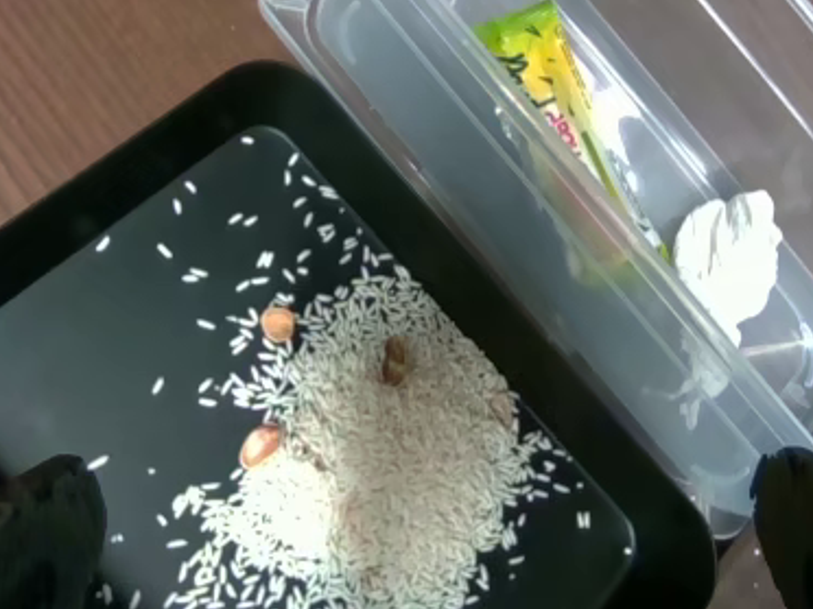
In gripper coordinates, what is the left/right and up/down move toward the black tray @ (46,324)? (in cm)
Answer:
left: 14.0; down: 6.9
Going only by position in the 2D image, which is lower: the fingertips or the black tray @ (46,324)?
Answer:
the fingertips
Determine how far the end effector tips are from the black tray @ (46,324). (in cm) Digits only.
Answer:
21.8
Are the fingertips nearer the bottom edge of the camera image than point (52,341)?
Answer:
yes
